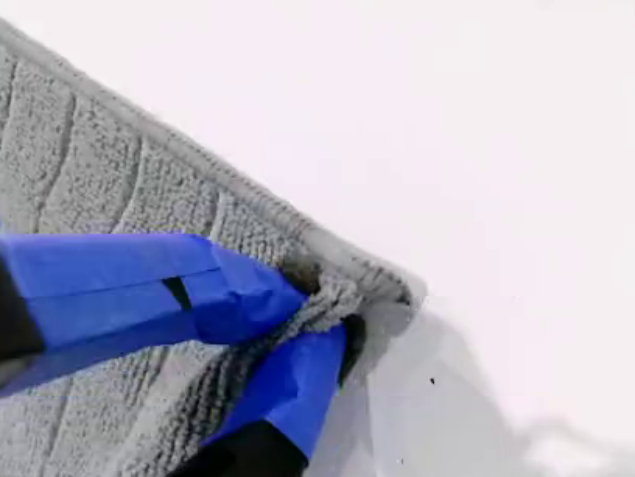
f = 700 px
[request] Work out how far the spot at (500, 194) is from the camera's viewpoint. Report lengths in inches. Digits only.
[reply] 5.6
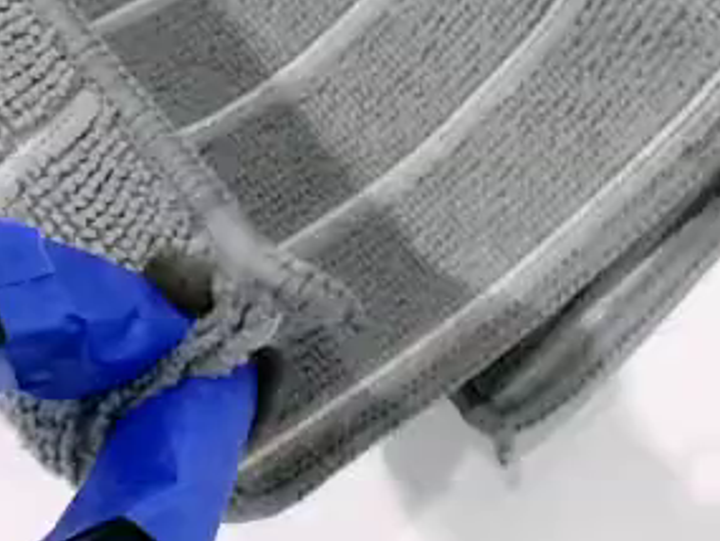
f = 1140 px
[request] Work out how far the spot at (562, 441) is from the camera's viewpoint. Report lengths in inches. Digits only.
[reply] 7.6
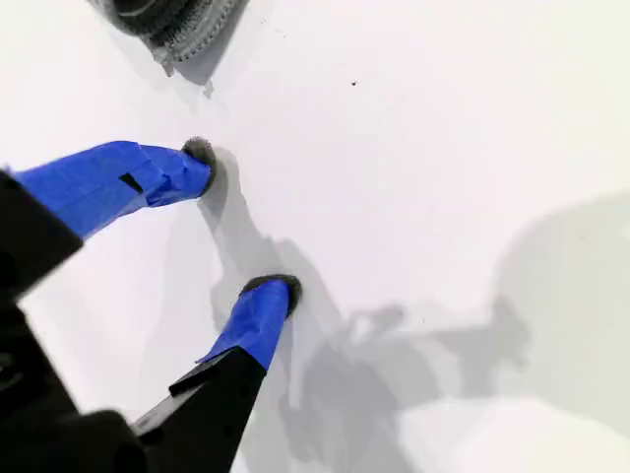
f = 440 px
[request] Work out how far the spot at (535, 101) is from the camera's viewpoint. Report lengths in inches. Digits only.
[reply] 4.0
